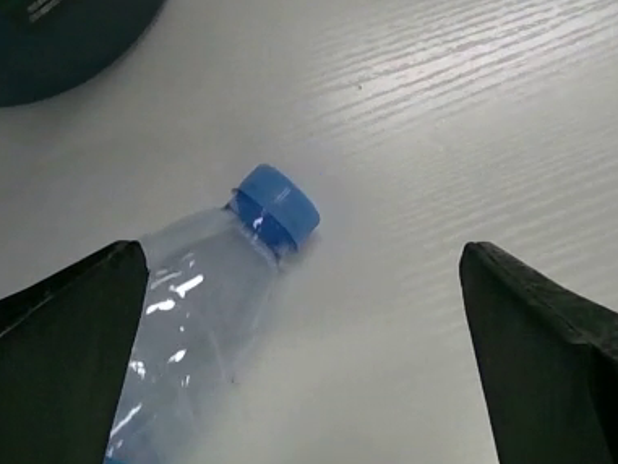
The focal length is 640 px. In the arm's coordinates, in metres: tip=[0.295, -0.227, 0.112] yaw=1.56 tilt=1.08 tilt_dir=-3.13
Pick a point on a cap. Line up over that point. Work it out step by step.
Cap: pixel (271, 206)
Where the gripper would land: (321, 274)
Offset right in the picture ≈ -0.015 m
Offset up in the picture ≈ 0.021 m
Picture right, in the arm's axes = (cos(yaw), sin(yaw)) = (cos(1.56), sin(1.56)) = (0.011, 1.000)
Picture up, in the arm's axes = (-sin(yaw), cos(yaw)) = (-1.000, 0.011)
Move = offset right · picture right + offset up · picture up = -0.015 · (0.011, 1.000) + 0.021 · (-1.000, 0.011) = (-0.021, -0.015) m
Target = tip + move = (0.295, -0.227) + (-0.021, -0.015) = (0.274, -0.242) m
Distance to move = √((-0.021)² + (-0.015)²) = 0.026 m
Lined up already (within 0.02 m)? 0.026 ≥ 0.02, so no
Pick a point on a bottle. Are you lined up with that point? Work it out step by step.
Bottle: pixel (213, 263)
Where the gripper would land: (321, 274)
Offset right in the picture ≈ -0.041 m
Offset up in the picture ≈ 0.004 m
Picture right, in the arm's axes = (cos(yaw), sin(yaw)) = (cos(1.56), sin(1.56)) = (0.011, 1.000)
Picture up, in the arm's axes = (-sin(yaw), cos(yaw)) = (-1.000, 0.011)
Move = offset right · picture right + offset up · picture up = -0.041 · (0.011, 1.000) + 0.004 · (-1.000, 0.011) = (-0.004, -0.041) m
Target = tip + move = (0.295, -0.227) + (-0.004, -0.041) = (0.291, -0.268) m
Distance to move = √((-0.004)² + (-0.041)²) = 0.041 m
Lined up (within 0.02 m)? 0.041 ≥ 0.02, so no
